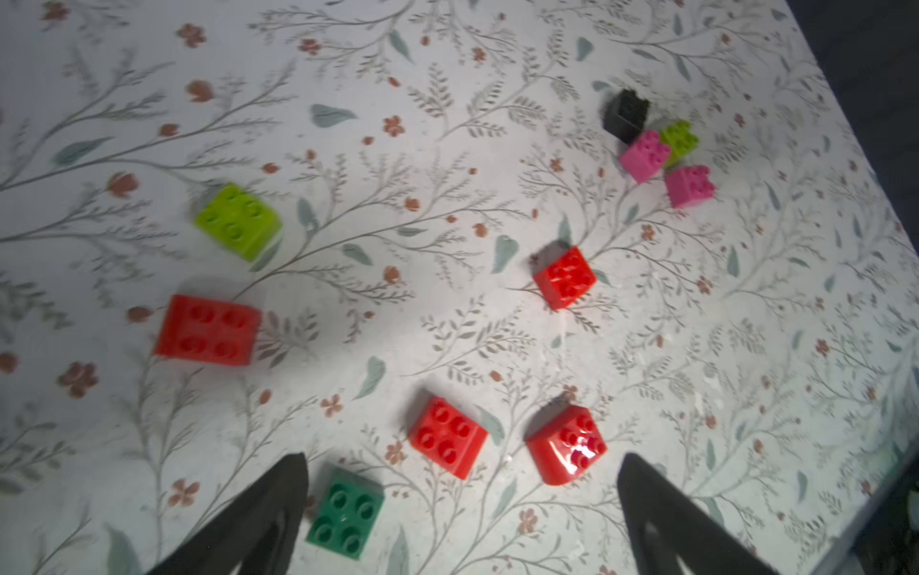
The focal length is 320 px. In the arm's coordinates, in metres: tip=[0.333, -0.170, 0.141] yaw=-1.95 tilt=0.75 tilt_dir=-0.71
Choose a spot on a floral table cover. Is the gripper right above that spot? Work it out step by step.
Floral table cover: pixel (407, 120)
Where the gripper would land: (403, 414)
Error right in the image ≈ -0.005 m
Error up in the image ≈ 0.206 m
Image right, in the arm's axes = (cos(yaw), sin(yaw)) = (cos(-1.95), sin(-1.95)) = (-0.370, -0.929)
Image up, in the arm's axes = (-sin(yaw), cos(yaw)) = (0.929, -0.370)
Move = error right × image right + error up × image up = -0.005 × (-0.370, -0.929) + 0.206 × (0.929, -0.370) = (0.193, -0.072) m
Goal = tip + move = (0.333, -0.170) + (0.193, -0.072) = (0.526, -0.242) m
Distance to move = √(0.193² + (-0.072)²) = 0.206 m
Lined up (within 0.02 m)? 0.206 ≥ 0.02, so no
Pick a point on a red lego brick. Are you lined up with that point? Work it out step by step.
Red lego brick: pixel (208, 330)
Where the gripper would land: (403, 414)
Error right in the image ≈ -0.110 m
Error up in the image ≈ 0.047 m
Image right, in the arm's axes = (cos(yaw), sin(yaw)) = (cos(-1.95), sin(-1.95)) = (-0.370, -0.929)
Image up, in the arm's axes = (-sin(yaw), cos(yaw)) = (0.929, -0.370)
Move = error right × image right + error up × image up = -0.110 × (-0.370, -0.929) + 0.047 × (0.929, -0.370) = (0.084, 0.085) m
Goal = tip + move = (0.333, -0.170) + (0.084, 0.085) = (0.417, -0.085) m
Distance to move = √(0.084² + 0.085²) = 0.120 m
Lined up (within 0.02 m)? 0.120 ≥ 0.02, so no
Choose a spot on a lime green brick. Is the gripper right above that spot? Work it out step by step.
Lime green brick: pixel (237, 220)
Where the gripper would land: (403, 414)
Error right in the image ≈ -0.104 m
Error up in the image ≈ 0.107 m
Image right, in the arm's axes = (cos(yaw), sin(yaw)) = (cos(-1.95), sin(-1.95)) = (-0.370, -0.929)
Image up, in the arm's axes = (-sin(yaw), cos(yaw)) = (0.929, -0.370)
Move = error right × image right + error up × image up = -0.104 × (-0.370, -0.929) + 0.107 × (0.929, -0.370) = (0.138, 0.057) m
Goal = tip + move = (0.333, -0.170) + (0.138, 0.057) = (0.471, -0.113) m
Distance to move = √(0.138² + 0.057²) = 0.149 m
Lined up (within 0.02 m)? 0.149 ≥ 0.02, so no
